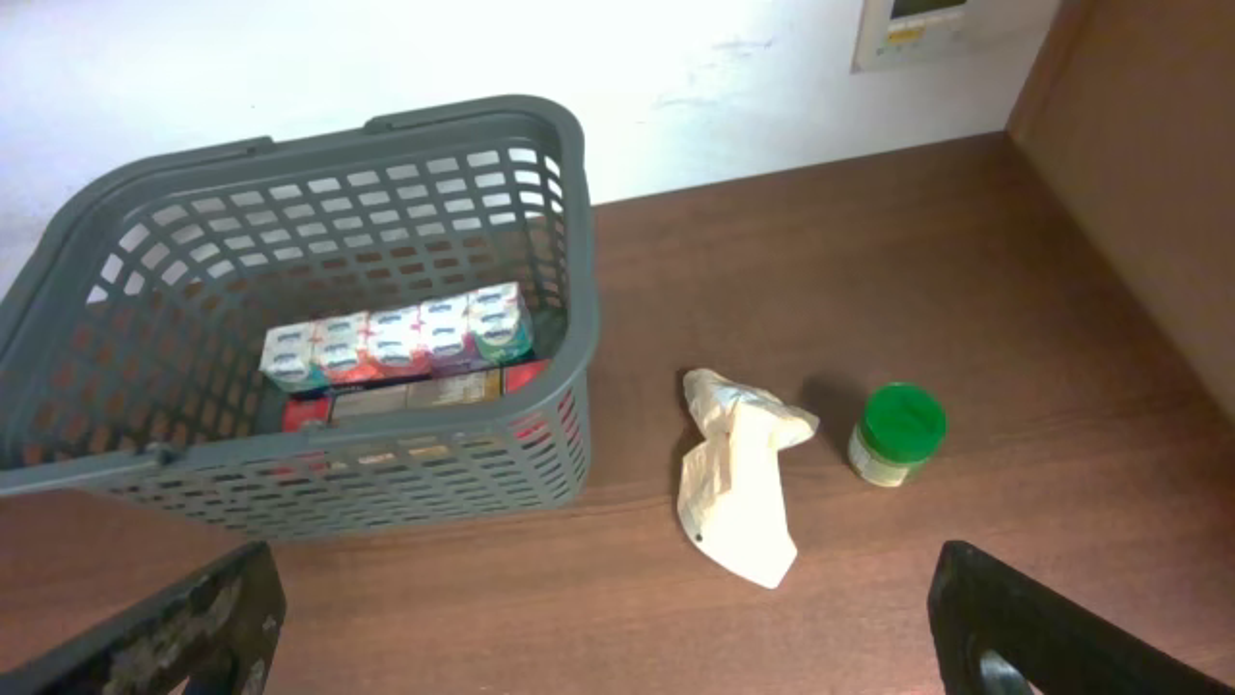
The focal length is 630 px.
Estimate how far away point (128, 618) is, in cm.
6.9
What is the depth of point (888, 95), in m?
0.747
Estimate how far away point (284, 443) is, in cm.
35.9
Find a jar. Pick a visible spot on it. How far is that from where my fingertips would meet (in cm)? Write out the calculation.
Where the fingertips would meet: at (610, 575), depth ≈ 9.5 cm
Jar: at (902, 425), depth ≈ 52.3 cm
Forward = object depth − fingertip depth = 52.3 − 9.5 = 42.8 cm
Right of the fingertips ≈ 24.4 cm
Down from the fingertips ≈ 3.2 cm
Straight-line distance = √(forward² + right² + down²) = √(42.8² + 24.4² + 3.2²) = 49.4 cm
